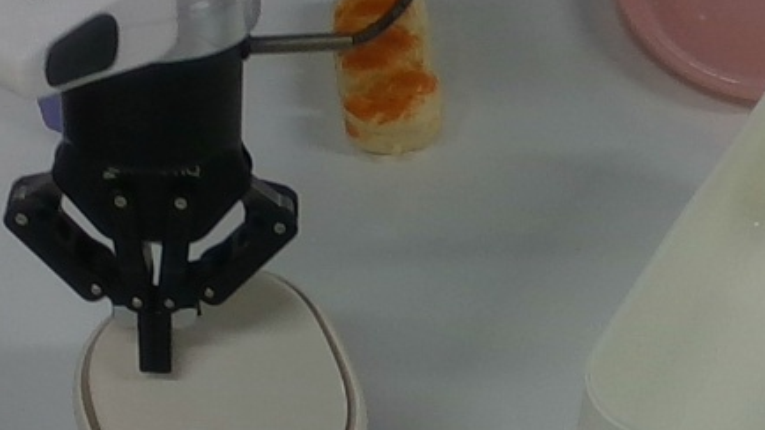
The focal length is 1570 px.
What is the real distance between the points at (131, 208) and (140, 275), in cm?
4.2
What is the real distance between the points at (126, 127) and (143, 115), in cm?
1.0
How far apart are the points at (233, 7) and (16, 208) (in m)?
0.142
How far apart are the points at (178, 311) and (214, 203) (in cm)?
6.0
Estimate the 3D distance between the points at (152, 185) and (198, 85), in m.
0.068
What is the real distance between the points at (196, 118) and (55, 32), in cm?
8.4
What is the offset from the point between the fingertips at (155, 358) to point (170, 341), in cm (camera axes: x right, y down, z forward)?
0.9, -0.9, -1.7
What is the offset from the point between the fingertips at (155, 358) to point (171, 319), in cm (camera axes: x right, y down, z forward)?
1.0, -1.8, -2.3
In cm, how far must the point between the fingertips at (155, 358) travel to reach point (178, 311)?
4.2
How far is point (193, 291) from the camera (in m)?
0.709
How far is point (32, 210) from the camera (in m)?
0.673
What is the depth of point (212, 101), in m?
0.625
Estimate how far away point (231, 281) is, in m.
0.700
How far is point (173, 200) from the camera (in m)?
0.663
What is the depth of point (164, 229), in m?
0.683
